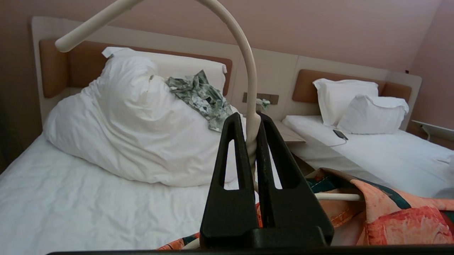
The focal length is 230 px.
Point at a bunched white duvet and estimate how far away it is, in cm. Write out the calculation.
Position in the image: (131, 124)
Edge pixels: (117, 175), (161, 76)
Size in the image = √((161 − 117)² + (175 − 76)²) = 108 px
Real size ≈ 45.2 cm
Depth = focal length × real size ÷ size in the image = 230 × 45.2 ÷ 108 = 96.3 cm
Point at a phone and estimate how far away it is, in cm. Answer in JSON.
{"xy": [340, 134], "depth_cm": 180.3}
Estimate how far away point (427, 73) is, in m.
2.285
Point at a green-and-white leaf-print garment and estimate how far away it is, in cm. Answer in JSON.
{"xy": [200, 95], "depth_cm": 101.2}
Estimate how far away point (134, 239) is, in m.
0.672
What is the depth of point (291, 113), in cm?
216.6
